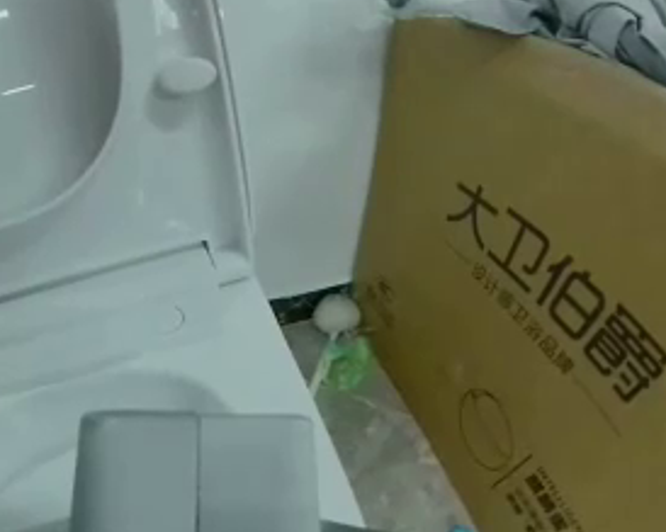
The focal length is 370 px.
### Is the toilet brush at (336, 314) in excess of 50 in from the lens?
No.

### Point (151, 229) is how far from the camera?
Its depth is about 29 cm.

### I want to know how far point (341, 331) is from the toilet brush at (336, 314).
4 cm

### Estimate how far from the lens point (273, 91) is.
The camera is 58 cm from point (273, 91).

